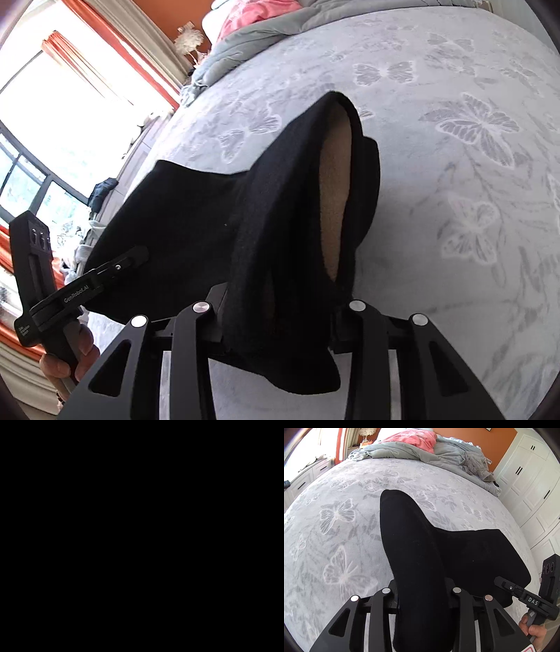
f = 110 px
**Question:** How far off is point x=476, y=519 from whoever took this picture in mm? Return JSON.
**Answer:** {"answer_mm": 429}

**Question:** Can you tell how far the grey butterfly bedspread at pixel x=335, y=517 is from the camera in mm? Return JSON.
**Answer:** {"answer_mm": 209}

**Question:** Find the depth of point x=369, y=574. Measure in mm. Return JSON.
**Answer:** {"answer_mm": 177}

**Question:** Say the depth of point x=438, y=491. Measure in mm. Return JSON.
**Answer:** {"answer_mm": 456}

**Question:** Which of point x=344, y=537 and point x=469, y=466 is at the greater distance from the camera? Return JSON.
**Answer:** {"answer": "point x=469, y=466"}

**Question:** Please tell me the depth of point x=437, y=595 as seen from the camera. Measure in mm. Return JSON.
**Answer:** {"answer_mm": 73}

**Question:** What depth would a depth sensor at the camera report for point x=387, y=463 in mm? Return JSON.
**Answer:** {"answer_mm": 524}

